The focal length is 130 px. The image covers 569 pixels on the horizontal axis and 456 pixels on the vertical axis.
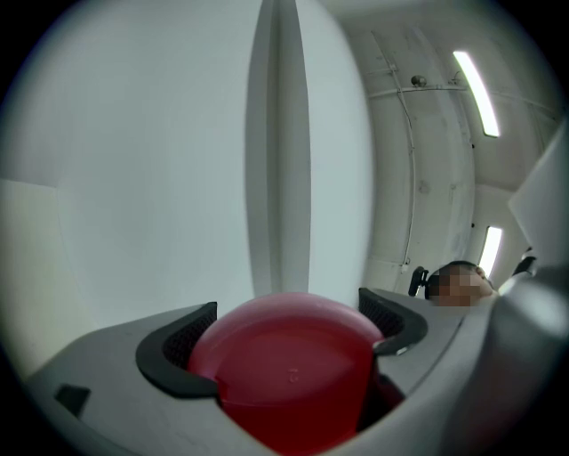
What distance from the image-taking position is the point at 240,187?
1.443ft

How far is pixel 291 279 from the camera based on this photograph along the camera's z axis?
23.36 inches

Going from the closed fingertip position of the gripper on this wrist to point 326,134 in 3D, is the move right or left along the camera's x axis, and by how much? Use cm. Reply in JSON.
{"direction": "right", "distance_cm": 15.5}

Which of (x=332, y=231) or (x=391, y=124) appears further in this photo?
(x=391, y=124)

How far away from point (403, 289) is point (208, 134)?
2.728m

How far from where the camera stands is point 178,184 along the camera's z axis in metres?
0.296

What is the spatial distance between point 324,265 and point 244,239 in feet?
1.271

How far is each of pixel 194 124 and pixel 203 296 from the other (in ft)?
1.770

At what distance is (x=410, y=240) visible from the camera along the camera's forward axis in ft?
4.450

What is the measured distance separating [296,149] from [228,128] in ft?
0.812

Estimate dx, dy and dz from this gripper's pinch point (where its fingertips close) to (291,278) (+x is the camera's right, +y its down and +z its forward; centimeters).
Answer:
(0.7, 18.1, 48.2)

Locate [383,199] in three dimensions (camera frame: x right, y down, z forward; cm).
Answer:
(128.6, -38.0, 156.3)

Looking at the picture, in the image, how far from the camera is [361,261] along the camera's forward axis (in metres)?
1.306

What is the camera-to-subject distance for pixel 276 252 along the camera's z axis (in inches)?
23.85

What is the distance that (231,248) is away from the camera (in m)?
0.444

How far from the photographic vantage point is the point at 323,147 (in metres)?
0.475

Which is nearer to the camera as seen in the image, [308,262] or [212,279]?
[212,279]

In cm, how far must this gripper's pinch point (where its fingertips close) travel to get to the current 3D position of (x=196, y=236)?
37.0

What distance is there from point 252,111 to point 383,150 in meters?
1.827

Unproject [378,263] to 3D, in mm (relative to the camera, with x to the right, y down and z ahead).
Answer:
(1325, 527, 1720)

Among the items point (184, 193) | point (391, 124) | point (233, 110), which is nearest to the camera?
point (184, 193)

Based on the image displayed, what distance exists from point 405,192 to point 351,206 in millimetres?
1254

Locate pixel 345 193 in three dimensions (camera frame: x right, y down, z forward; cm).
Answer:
(31.9, -18.7, 70.0)

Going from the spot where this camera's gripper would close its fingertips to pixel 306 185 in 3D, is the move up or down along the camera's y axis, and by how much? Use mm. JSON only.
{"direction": "up", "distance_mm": 198}

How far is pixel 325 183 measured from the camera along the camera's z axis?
0.516 m

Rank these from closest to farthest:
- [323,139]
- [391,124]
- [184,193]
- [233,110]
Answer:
1. [184,193]
2. [233,110]
3. [323,139]
4. [391,124]

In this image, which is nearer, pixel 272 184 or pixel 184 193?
pixel 184 193
